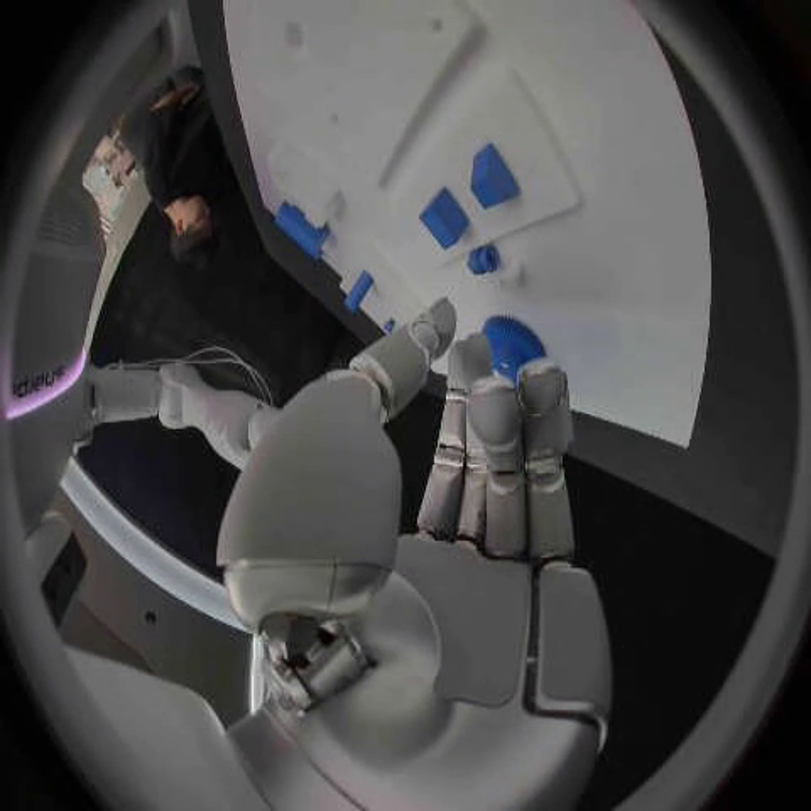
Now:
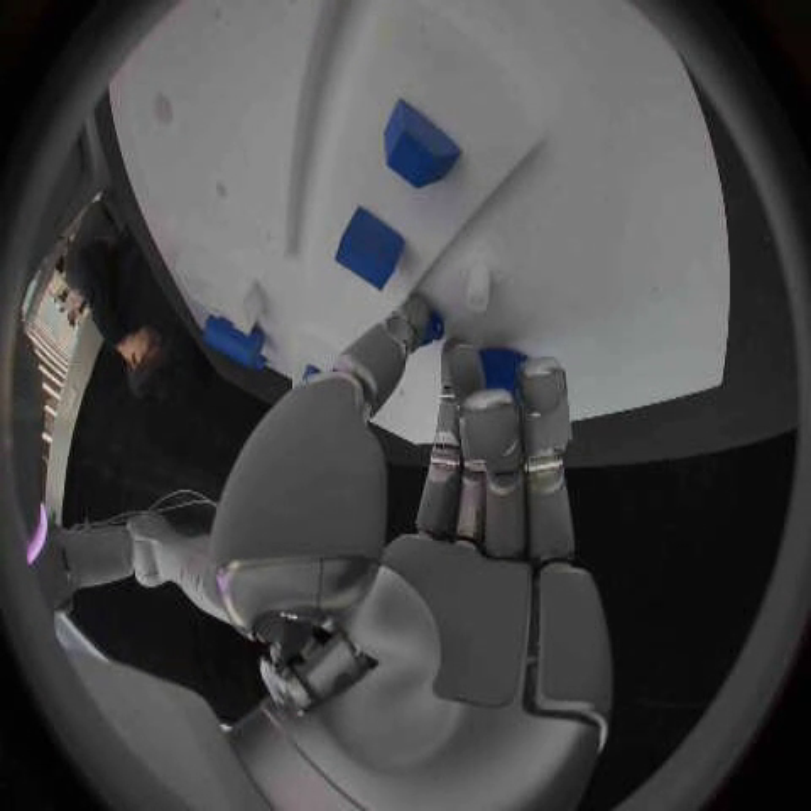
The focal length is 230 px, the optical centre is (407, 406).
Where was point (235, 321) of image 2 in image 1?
[308, 214]
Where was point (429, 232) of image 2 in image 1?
[488, 225]
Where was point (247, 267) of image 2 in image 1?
[335, 179]
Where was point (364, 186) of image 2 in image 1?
[451, 178]
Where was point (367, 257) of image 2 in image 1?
[440, 224]
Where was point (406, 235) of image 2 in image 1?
[472, 220]
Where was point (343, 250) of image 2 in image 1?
[428, 215]
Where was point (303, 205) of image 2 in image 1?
[401, 160]
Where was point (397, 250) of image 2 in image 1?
[463, 228]
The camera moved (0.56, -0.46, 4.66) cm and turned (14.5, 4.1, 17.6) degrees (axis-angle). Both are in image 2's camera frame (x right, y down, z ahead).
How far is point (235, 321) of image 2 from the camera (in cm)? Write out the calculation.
Match in image 1: (308, 214)
Lens distortion: too large to triangulate
Estimated depth ≈ 17.8 cm
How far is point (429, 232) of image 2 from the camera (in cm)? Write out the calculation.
Match in image 1: (488, 225)
Lens distortion: too large to triangulate
Estimated depth ≈ 7.8 cm
